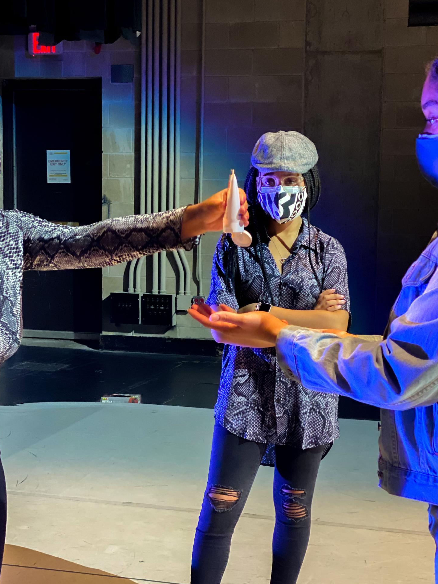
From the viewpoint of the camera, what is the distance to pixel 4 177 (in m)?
8.05

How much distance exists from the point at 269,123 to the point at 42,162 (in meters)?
2.45

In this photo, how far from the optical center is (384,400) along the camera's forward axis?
46.7 inches

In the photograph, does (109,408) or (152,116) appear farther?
(152,116)

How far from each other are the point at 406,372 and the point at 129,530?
2222 mm

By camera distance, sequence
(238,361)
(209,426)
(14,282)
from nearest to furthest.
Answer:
(14,282)
(238,361)
(209,426)

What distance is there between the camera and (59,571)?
2.74 meters

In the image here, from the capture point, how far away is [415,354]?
3.78ft

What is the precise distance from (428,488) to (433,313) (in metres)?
0.30

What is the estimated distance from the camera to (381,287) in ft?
23.5

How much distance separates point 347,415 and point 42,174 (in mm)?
4311

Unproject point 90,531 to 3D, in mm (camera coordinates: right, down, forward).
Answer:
(-526, 984, 3087)

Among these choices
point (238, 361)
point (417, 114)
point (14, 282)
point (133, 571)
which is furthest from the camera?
point (417, 114)

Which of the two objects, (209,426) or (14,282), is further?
(209,426)

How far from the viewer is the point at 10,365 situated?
22.6 ft

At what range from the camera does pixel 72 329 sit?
315 inches

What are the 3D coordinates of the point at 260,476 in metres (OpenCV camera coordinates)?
(0.21, 0.93, 3.80)

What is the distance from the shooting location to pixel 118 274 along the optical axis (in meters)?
7.69

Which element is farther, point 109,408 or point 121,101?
point 121,101

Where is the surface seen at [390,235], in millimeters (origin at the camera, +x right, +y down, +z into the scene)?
(1601, -522, 7108)

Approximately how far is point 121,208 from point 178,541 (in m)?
5.06

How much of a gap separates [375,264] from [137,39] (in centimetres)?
316

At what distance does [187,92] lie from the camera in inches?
291
